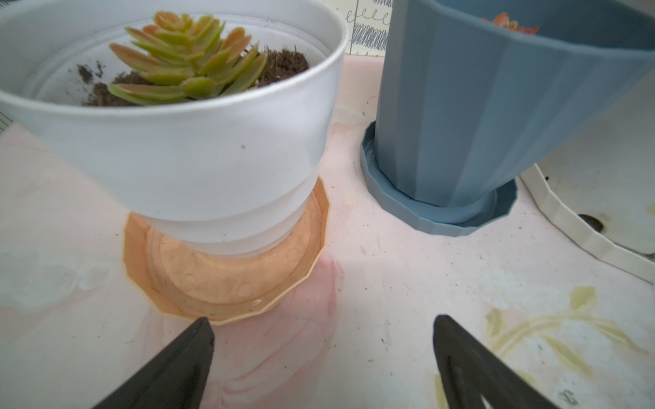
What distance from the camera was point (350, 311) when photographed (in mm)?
148

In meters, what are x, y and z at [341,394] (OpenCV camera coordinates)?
(0.010, 0.099, 0.124)

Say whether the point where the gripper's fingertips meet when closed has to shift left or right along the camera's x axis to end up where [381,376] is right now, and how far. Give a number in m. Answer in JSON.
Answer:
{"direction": "right", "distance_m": 0.033}

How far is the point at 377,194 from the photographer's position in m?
0.19

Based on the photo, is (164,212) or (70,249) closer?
(164,212)

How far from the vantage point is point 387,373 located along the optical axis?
131 mm

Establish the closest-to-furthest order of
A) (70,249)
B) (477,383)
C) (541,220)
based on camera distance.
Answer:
(477,383), (70,249), (541,220)

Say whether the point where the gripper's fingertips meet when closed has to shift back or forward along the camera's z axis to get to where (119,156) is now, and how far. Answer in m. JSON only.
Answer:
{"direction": "back", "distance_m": 0.033}

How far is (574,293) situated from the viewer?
0.542ft

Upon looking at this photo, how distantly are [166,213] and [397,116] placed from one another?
13.9 centimetres

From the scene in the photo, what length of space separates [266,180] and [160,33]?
72 millimetres

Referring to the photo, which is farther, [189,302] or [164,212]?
[189,302]

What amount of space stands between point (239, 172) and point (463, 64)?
10.9 centimetres

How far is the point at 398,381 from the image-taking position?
12.9 cm

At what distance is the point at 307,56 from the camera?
13.6 centimetres

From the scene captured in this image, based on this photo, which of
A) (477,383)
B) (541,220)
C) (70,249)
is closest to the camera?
(477,383)

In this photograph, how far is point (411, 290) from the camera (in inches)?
6.22

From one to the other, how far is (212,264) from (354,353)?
10.4cm

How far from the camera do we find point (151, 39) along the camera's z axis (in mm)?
94

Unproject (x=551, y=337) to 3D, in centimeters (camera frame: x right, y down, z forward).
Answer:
(14.8, 8.4, 14.8)

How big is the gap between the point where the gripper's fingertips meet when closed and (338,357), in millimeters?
53

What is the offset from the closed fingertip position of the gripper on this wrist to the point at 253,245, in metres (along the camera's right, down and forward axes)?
(-0.040, -0.026, 0.036)

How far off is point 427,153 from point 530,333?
0.419ft

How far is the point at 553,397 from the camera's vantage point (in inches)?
5.12

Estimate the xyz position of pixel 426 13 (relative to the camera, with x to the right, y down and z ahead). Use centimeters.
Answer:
(4.9, -8.2, 10.7)

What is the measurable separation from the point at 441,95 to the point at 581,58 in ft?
0.16

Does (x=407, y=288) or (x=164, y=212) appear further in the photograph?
(x=407, y=288)
